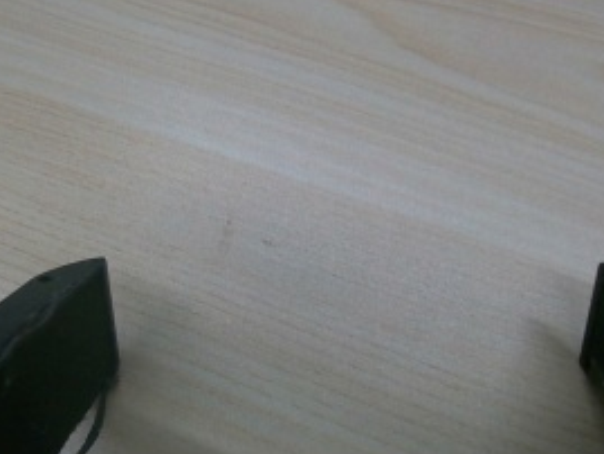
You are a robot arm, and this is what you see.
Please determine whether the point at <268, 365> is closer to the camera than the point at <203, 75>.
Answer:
yes
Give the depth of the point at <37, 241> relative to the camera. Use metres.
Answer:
0.113
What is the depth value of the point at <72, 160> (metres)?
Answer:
0.124
